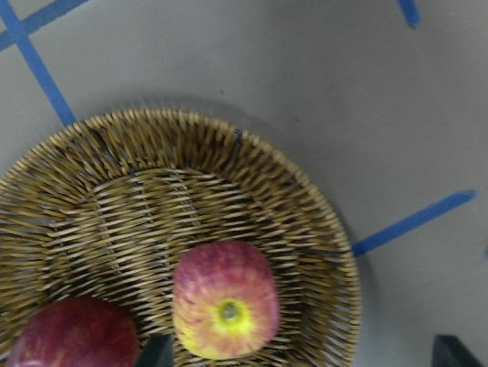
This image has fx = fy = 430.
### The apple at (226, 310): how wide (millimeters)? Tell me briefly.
Edge to edge, the apple at (226, 310) spans 67 millimeters.

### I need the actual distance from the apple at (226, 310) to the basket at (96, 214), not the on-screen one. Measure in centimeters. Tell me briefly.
The basket at (96, 214) lies at a distance from the apple at (226, 310) of about 11.7 centimeters.

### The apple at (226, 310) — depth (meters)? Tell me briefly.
Along the camera's viewing axis, the apple at (226, 310) is 0.265 meters out.

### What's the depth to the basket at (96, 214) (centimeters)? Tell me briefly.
From the lens, the basket at (96, 214) is about 30.1 centimeters away.

